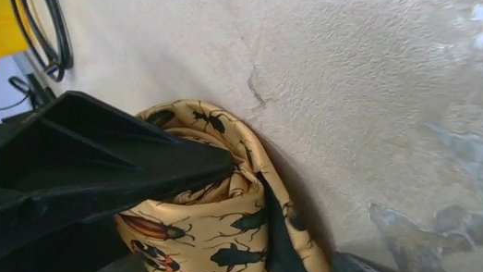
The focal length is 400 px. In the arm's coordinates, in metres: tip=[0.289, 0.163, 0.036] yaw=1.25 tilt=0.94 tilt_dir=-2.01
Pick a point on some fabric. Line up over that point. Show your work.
Fabric: pixel (219, 236)
Where the gripper would land: (283, 228)
Offset right in the picture ≈ -0.015 m
Offset up in the picture ≈ -0.004 m
Picture right, in the arm's axes = (cos(yaw), sin(yaw)) = (cos(1.25), sin(1.25)) = (0.315, 0.949)
Picture up, in the arm's axes = (-sin(yaw), cos(yaw)) = (-0.949, 0.315)
Move = offset right × picture right + offset up × picture up = -0.015 × (0.315, 0.949) + (-0.004) × (-0.949, 0.315) = (-0.001, -0.015) m
New position = tip + move = (0.289, 0.163) + (-0.001, -0.015) = (0.288, 0.148) m
Distance to move = √((-0.001)² + (-0.015)²) = 0.015 m
Already lined up (within 0.02 m)? 0.015 < 0.02, so yes
